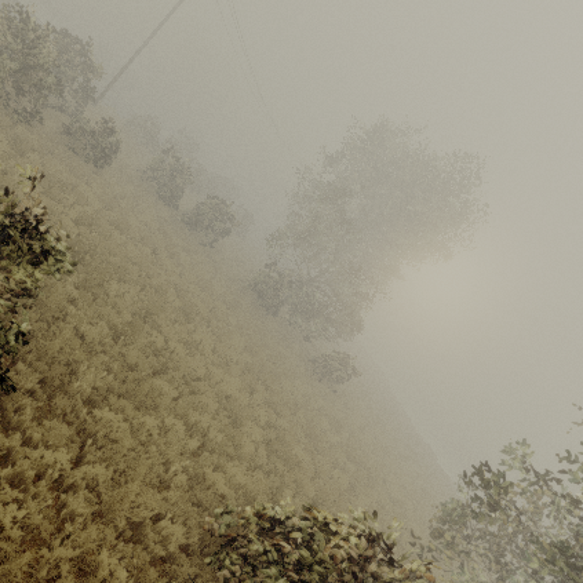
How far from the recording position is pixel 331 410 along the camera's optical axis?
796 inches

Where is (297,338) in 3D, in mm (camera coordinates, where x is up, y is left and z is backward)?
(-3105, -234, -28523)

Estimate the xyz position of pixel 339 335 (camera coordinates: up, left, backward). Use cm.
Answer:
(-325, -326, -3180)

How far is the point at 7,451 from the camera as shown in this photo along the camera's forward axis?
5.30 meters

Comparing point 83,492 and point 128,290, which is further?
point 128,290

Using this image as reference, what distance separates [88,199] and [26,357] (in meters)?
9.33

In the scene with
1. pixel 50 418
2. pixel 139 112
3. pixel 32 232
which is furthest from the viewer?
pixel 139 112

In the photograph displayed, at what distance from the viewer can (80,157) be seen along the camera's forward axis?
757 inches

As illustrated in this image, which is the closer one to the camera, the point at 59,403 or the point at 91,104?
the point at 59,403

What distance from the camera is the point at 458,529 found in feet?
37.0

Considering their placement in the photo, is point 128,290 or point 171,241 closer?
point 128,290

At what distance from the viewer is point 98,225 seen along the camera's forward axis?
14.3m

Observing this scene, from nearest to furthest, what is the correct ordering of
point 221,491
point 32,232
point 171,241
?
point 32,232, point 221,491, point 171,241

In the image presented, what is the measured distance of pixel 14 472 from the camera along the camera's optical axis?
503cm

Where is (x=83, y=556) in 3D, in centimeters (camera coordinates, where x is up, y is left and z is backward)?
(-345, 271, -510)

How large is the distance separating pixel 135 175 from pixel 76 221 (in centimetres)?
1341

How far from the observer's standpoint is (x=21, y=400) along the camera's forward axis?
19.4 feet

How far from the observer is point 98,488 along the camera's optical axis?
19.2ft

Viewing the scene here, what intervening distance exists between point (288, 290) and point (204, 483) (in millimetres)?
18838

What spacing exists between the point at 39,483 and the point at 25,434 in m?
0.83
